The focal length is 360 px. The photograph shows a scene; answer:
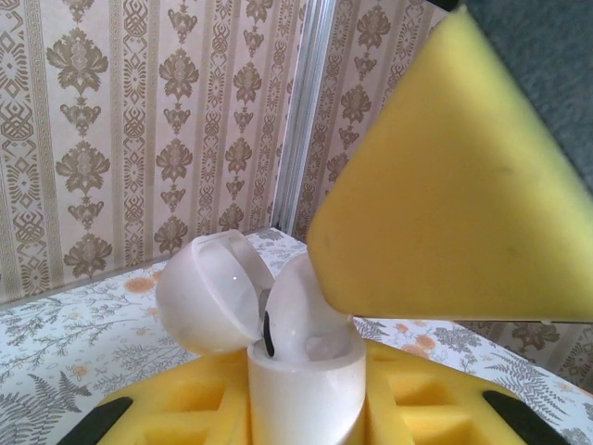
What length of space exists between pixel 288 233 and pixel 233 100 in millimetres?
342

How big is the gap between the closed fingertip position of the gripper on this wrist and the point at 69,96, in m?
0.494

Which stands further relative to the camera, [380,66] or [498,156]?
[380,66]

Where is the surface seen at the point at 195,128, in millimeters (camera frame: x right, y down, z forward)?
(-174, -159, 605)

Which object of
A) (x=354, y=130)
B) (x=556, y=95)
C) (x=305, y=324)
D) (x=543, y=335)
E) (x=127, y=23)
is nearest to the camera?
(x=556, y=95)

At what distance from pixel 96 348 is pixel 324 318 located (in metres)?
0.441

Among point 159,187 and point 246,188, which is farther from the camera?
point 246,188

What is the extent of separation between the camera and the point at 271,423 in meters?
0.059

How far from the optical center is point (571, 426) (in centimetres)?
43.4

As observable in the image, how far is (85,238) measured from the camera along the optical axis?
528 millimetres

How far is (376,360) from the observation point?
0.254 ft

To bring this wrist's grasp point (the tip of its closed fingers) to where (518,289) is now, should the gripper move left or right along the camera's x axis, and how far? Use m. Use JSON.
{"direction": "right", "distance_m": 0.019}

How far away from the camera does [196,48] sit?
21.72 inches

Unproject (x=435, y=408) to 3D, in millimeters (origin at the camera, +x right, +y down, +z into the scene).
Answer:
(23, 31, 60)

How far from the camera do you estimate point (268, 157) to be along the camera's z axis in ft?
2.523

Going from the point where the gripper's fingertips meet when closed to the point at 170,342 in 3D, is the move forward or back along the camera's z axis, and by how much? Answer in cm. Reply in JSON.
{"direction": "forward", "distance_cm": 34.6}

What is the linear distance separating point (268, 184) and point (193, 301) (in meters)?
0.755

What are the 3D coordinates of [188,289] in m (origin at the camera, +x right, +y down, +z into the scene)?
(-0.017, 0.010, 0.056)

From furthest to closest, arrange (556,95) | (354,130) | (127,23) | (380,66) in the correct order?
(354,130) → (380,66) → (127,23) → (556,95)

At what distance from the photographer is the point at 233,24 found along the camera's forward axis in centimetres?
58.4

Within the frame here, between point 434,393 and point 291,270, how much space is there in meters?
0.038

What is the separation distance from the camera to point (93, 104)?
0.470m

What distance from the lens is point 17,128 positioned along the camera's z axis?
417 millimetres

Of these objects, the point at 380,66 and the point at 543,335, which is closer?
the point at 543,335

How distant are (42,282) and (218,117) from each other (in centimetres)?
37.0

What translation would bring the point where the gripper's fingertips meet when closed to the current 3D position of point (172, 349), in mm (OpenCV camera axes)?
(-154, 117, 338)

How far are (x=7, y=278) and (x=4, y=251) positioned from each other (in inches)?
1.58
